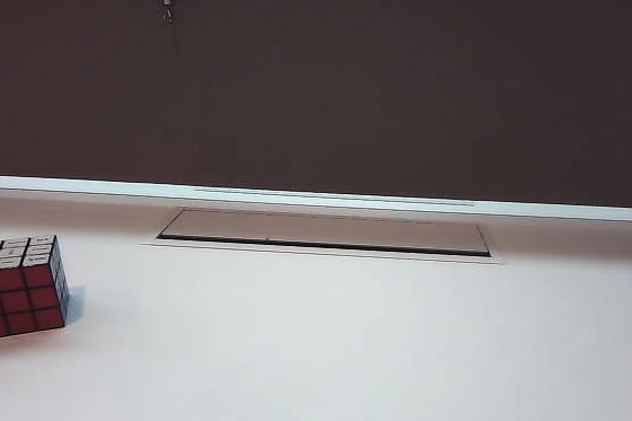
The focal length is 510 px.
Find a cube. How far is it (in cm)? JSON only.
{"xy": [26, 288], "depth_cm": 38.7}
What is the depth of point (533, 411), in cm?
34.7
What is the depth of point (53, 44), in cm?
59.1
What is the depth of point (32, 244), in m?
0.411
